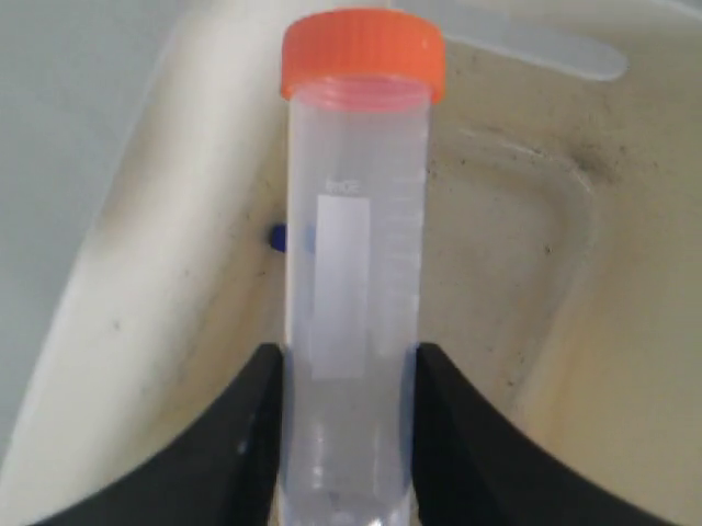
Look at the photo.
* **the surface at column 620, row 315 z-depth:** 23.9 centimeters
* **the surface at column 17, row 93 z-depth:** 32.9 centimeters
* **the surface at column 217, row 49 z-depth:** 16.4 centimeters
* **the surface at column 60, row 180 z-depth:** 32.1 centimeters
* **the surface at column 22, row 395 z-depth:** 32.7 centimeters
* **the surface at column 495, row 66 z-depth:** 19.3 centimeters
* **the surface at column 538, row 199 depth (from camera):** 26.2 centimeters
